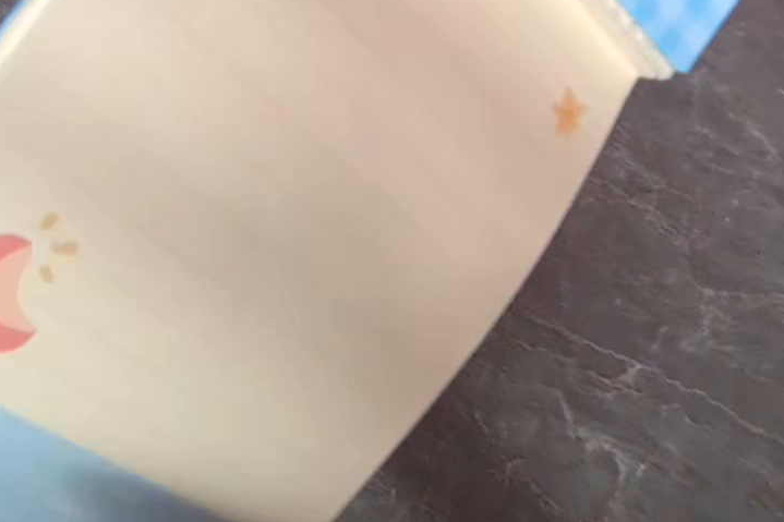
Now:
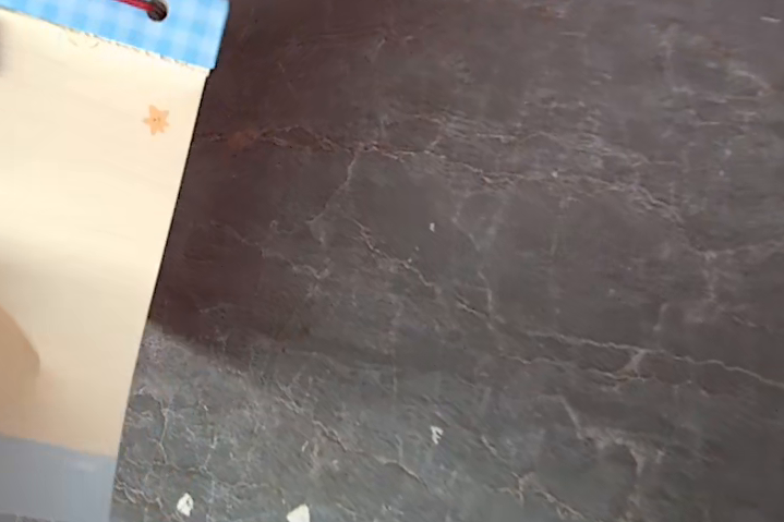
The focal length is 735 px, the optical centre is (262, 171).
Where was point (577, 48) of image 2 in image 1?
hidden
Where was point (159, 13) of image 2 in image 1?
moved
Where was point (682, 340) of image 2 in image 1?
[674, 364]
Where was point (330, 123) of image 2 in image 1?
hidden
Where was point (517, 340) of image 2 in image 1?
[523, 324]
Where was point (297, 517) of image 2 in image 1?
hidden
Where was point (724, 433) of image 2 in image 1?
[700, 460]
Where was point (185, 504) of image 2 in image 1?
hidden
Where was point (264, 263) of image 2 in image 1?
hidden
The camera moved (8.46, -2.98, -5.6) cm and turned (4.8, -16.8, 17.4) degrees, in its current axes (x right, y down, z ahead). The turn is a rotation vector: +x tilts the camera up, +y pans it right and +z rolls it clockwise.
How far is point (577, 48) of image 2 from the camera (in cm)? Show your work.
Match in image 1: hidden, so can't triangulate
Estimated depth ≈ 33.0 cm
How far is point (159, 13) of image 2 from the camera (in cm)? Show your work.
Match in image 1: it moved, so can't triangulate
Estimated depth ≈ 20.3 cm
